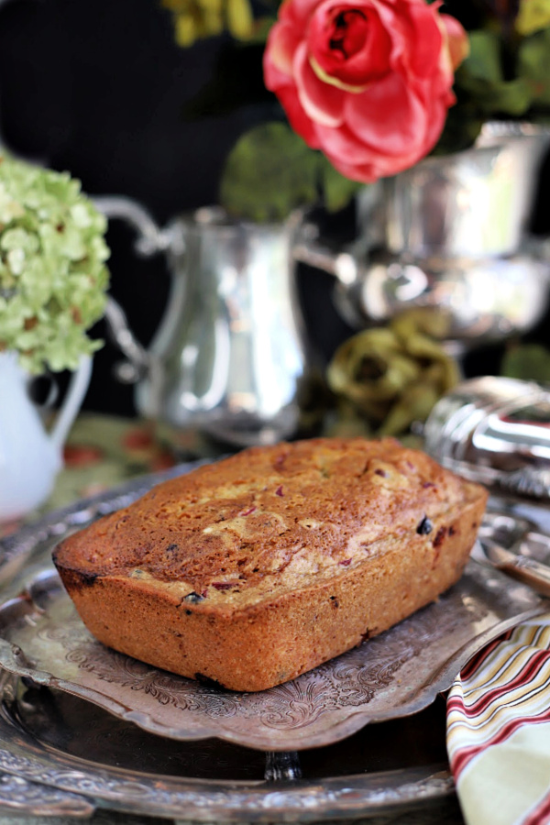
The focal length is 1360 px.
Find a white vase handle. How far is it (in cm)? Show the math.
Position in the image: (71, 401)
Edges: (55, 445), (89, 356)
Apparent span = √((89 - 55)² + (445 - 356)²) = 95 px
True span ≈ 6.0 cm
Depth = focal length · true span / apparent span = 1360 · 6.0 / 95 = 85.9 cm
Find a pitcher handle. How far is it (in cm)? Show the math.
Position in the image: (143, 248)
Edges: (128, 382), (136, 203)
Apparent span = √((136 - 128)² + (382 - 203)²) = 179 px
True span ≈ 11.8 cm
Depth = focal length · true span / apparent span = 1360 · 11.8 / 179 = 89.7 cm
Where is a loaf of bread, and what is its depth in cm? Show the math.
Position in the image: (274, 559)
Edges: (76, 603), (483, 508)
Apparent span = √((483 - 76)² + (603 - 508)²) = 418 px
True span ≈ 20.0 cm
Depth = focal length · true span / apparent span = 1360 · 20.0 / 418 = 65.1 cm
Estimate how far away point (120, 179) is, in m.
1.02
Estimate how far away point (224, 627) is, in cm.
61.6
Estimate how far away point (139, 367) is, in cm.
90.8
